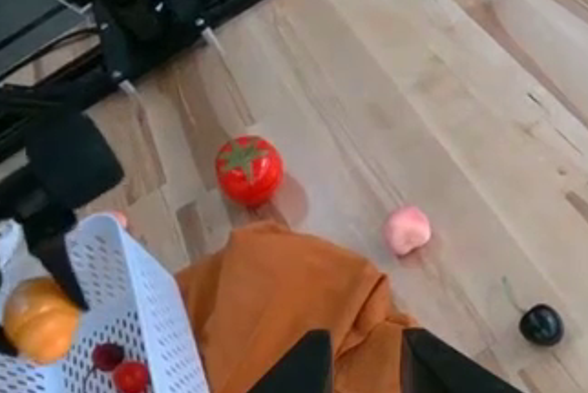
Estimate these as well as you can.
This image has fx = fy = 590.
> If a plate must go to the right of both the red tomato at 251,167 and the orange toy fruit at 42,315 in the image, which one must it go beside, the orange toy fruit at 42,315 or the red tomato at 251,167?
the red tomato
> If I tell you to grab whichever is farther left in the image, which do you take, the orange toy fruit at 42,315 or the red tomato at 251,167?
the orange toy fruit
